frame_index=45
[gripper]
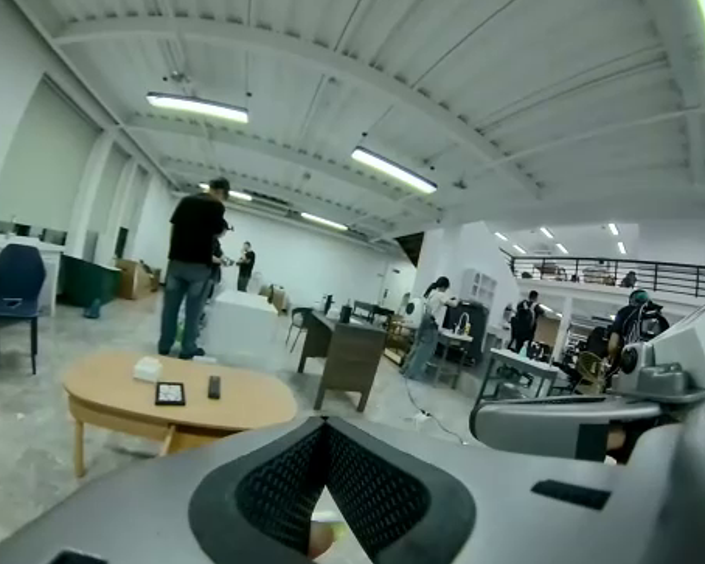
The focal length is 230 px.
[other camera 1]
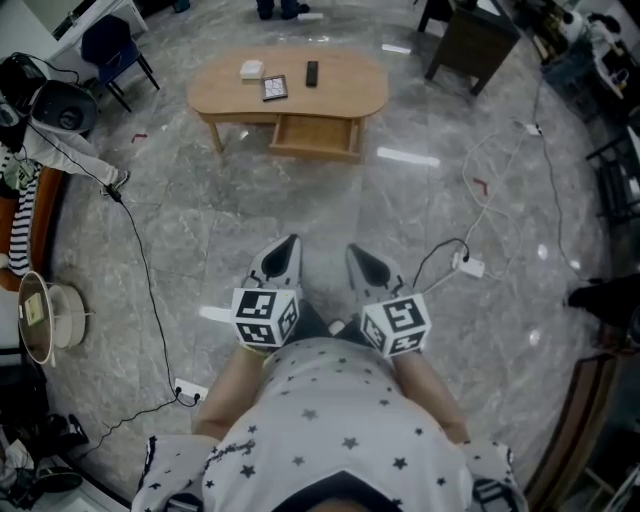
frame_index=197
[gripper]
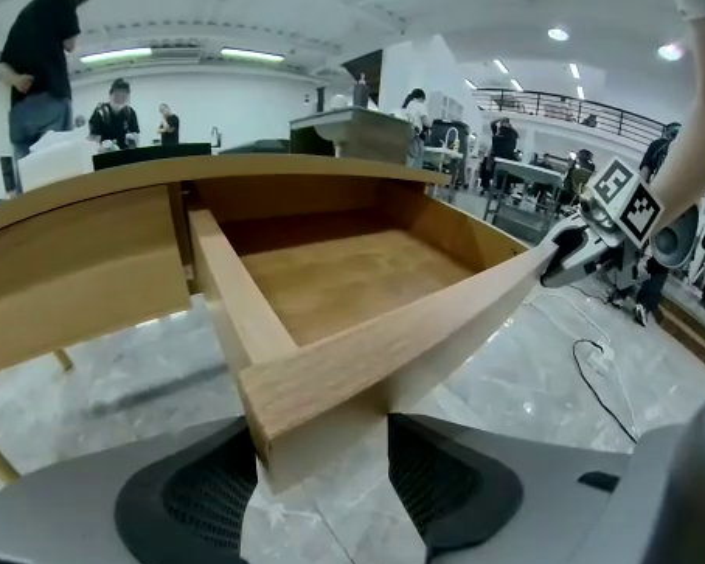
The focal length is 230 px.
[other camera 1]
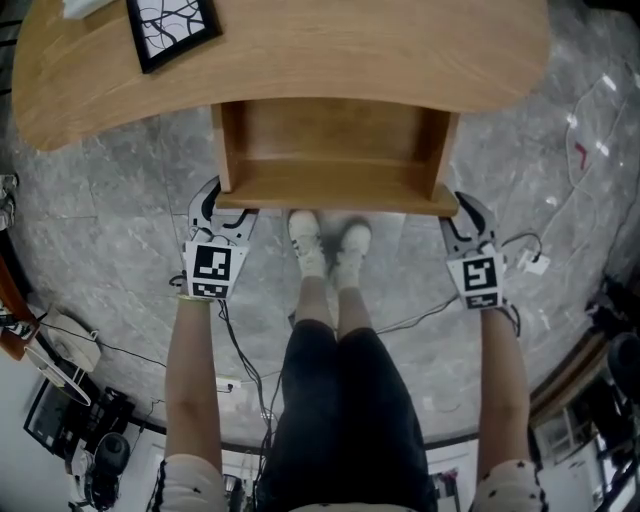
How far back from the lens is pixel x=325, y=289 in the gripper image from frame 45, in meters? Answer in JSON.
{"estimate_m": 6.08}
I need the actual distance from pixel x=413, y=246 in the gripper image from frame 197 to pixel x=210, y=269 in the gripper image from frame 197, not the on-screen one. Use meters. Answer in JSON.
{"estimate_m": 0.29}
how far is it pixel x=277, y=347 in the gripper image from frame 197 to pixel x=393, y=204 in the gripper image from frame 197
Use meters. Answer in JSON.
{"estimate_m": 0.40}
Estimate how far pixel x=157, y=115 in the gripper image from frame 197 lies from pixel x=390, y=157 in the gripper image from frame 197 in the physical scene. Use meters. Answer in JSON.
{"estimate_m": 5.33}
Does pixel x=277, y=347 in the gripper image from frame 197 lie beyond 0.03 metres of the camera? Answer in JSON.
{"estimate": true}
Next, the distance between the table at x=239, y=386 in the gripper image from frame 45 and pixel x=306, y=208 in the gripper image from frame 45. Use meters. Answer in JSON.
{"estimate_m": 5.12}
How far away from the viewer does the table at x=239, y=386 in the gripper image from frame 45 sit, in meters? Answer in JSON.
{"estimate_m": 0.95}
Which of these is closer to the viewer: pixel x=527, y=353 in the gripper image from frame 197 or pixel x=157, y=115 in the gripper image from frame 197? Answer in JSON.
{"estimate": "pixel x=527, y=353 in the gripper image from frame 197"}
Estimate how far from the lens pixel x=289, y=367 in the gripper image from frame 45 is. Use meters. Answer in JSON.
{"estimate_m": 2.56}
